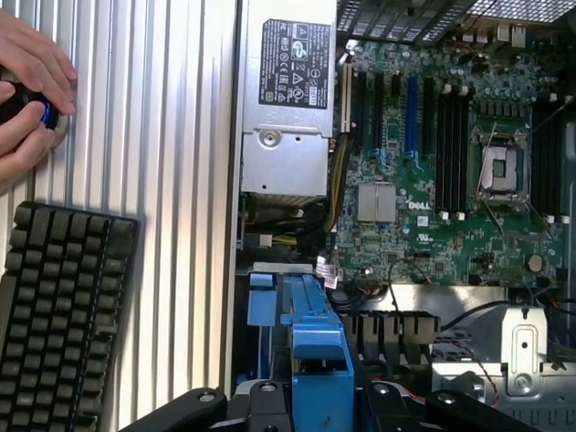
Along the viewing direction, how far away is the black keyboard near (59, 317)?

360 millimeters

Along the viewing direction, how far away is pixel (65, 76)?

384 millimeters

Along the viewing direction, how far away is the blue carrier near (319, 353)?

113 millimeters

